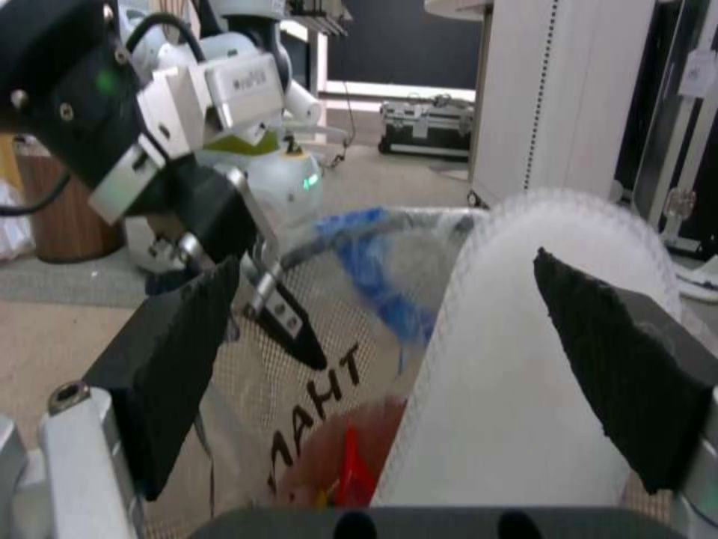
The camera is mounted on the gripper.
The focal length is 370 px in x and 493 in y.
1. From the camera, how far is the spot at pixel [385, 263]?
About 231 mm.
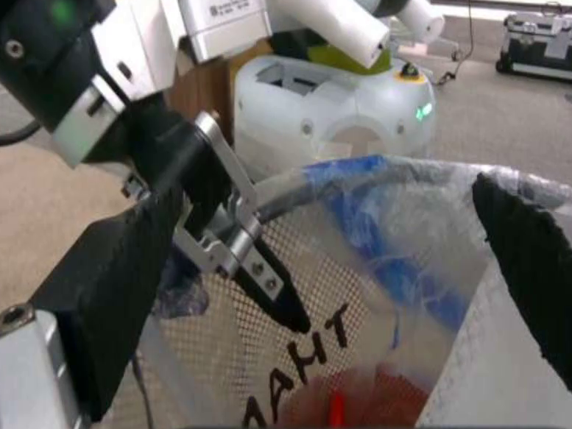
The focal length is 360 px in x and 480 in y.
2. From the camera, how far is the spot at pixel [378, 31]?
About 694 mm.
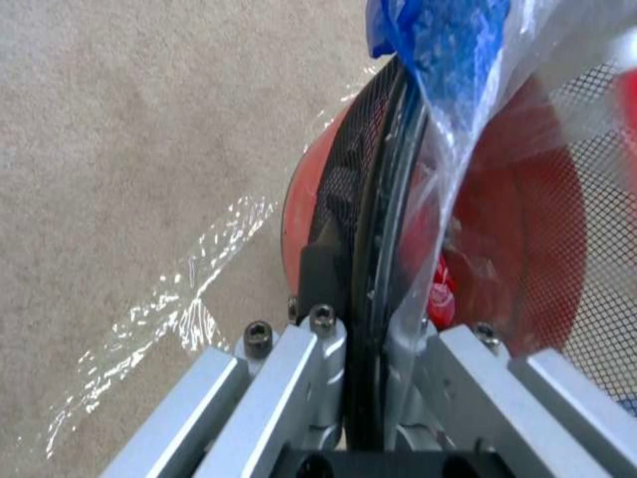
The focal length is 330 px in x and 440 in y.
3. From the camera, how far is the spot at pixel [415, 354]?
About 94 mm.
